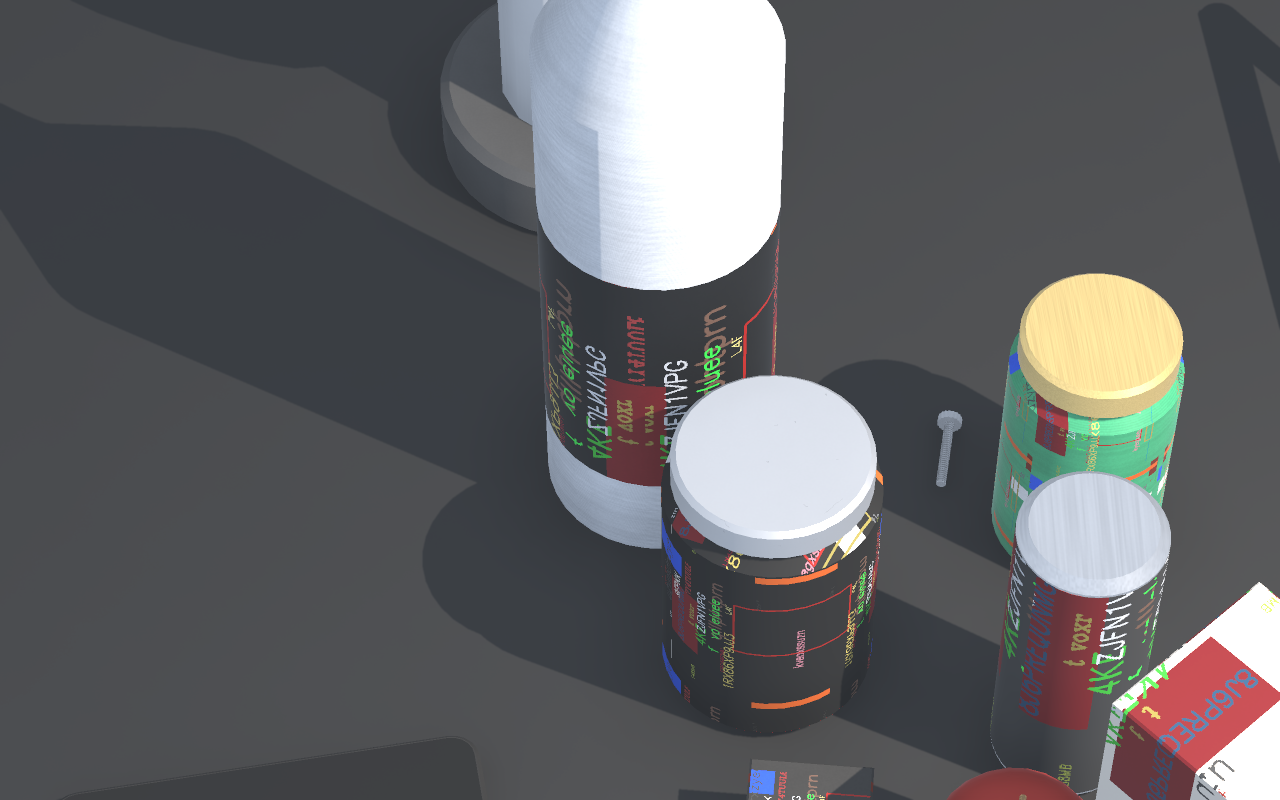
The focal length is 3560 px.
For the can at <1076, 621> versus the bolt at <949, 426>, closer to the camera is the can.
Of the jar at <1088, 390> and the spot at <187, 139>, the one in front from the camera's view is the jar at <1088, 390>.
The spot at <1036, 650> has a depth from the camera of 1.2 m.
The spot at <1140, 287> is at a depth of 1.3 m.
